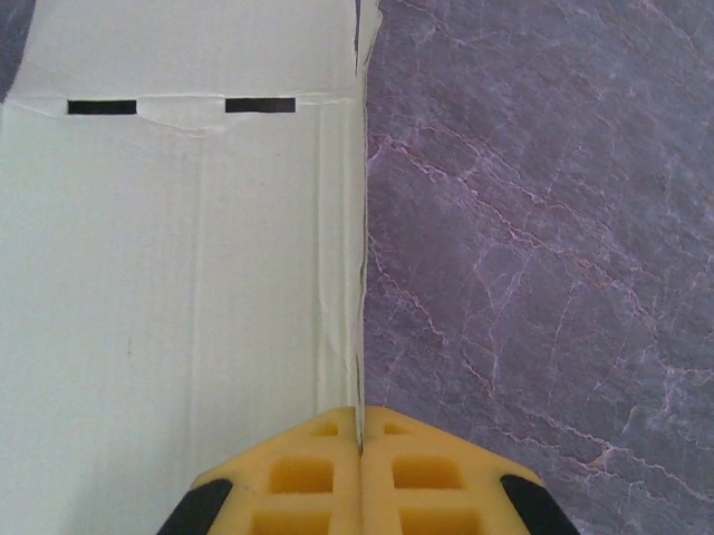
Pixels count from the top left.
How far apart are the point at (x=577, y=387) and the point at (x=223, y=255) in real space, point to point, in mm? Roughly is fine.
134 mm
What's the range from the camera to the point at (x=628, y=465), in mm? Roughly is fine.
160 mm
how much behind the point at (x=179, y=315) is the point at (x=527, y=260)
I need it in mm. Roughly is fine.
50 mm
what is distance of the point at (x=154, y=247) to the camera
I need it in mm. Roughly is fine.
119 mm
Please identify which of the point at (x=21, y=46) and the point at (x=577, y=387) is nearest the camera.
the point at (x=21, y=46)
Along the viewing direction, how far away is the point at (x=223, y=255), in mm? Roughly is fine.
122 mm
